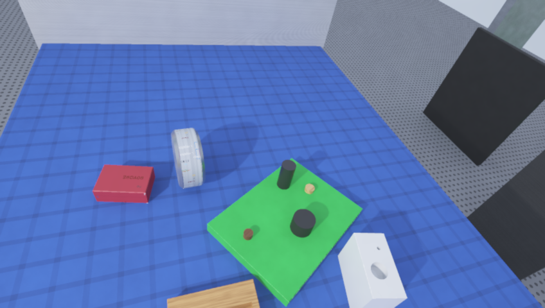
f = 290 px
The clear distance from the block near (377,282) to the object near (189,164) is 20.9cm.
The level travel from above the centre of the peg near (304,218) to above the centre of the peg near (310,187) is 6.9cm.
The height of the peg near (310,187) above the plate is 0.7cm.
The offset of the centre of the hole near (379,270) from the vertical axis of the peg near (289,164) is 17.6cm.
